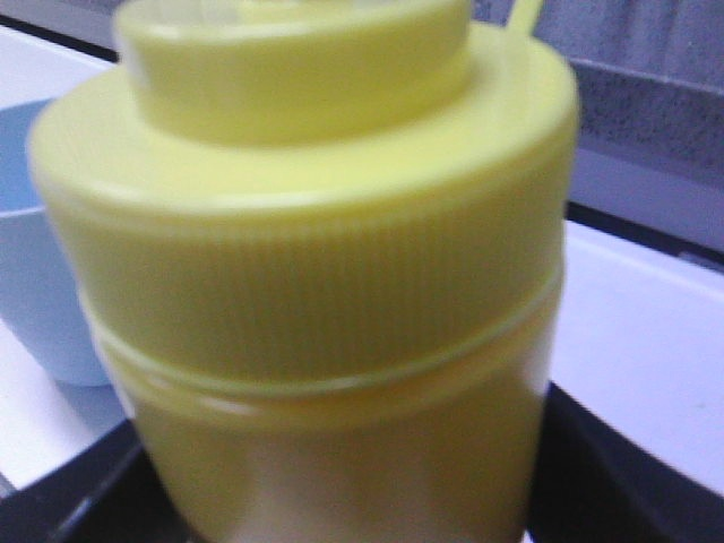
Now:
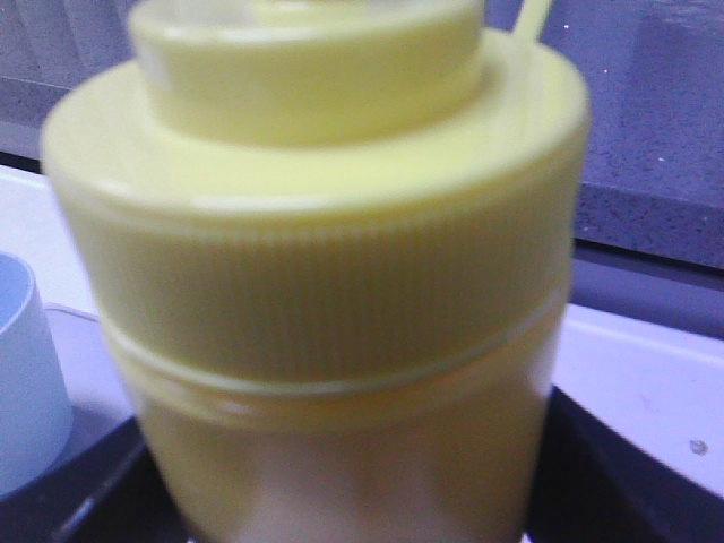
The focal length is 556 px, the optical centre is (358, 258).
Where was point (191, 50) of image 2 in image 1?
moved
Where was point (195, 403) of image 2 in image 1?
moved
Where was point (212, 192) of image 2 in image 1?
moved
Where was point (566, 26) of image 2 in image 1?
out of view
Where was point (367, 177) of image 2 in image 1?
moved
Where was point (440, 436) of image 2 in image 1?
moved
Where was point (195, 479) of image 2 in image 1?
moved
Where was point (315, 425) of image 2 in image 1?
moved
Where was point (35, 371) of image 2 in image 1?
hidden
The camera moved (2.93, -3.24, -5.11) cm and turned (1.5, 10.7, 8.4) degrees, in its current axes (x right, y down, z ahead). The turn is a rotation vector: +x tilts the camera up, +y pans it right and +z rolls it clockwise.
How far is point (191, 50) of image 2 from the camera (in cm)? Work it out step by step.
Same point in image 1: it moved, so can't triangulate
Depth by eye ≈ 6.1 cm
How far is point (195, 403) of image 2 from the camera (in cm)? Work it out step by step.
Same point in image 1: it moved, so can't triangulate
Depth by eye ≈ 6.4 cm
